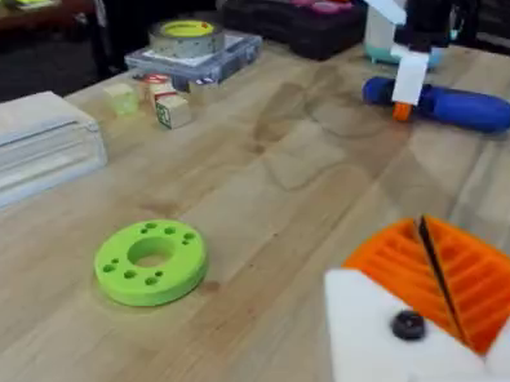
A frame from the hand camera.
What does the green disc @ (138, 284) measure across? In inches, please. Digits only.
3.4

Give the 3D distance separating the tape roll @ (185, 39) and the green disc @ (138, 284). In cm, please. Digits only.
45.2

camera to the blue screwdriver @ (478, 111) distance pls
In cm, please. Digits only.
60.6

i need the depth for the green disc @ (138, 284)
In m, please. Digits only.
0.359

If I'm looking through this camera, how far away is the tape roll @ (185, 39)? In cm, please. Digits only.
68.7

